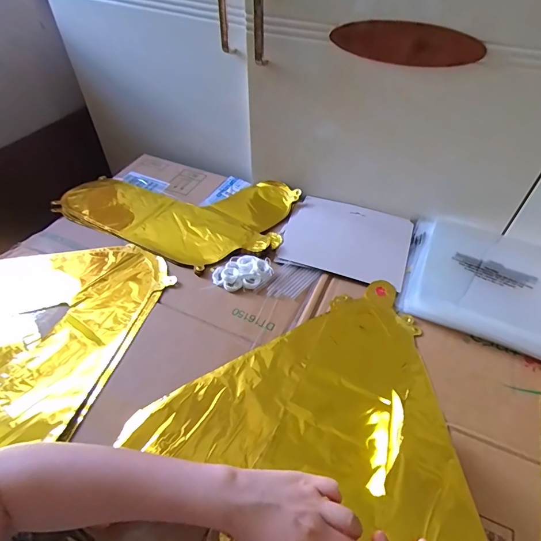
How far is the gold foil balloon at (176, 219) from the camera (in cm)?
68.4
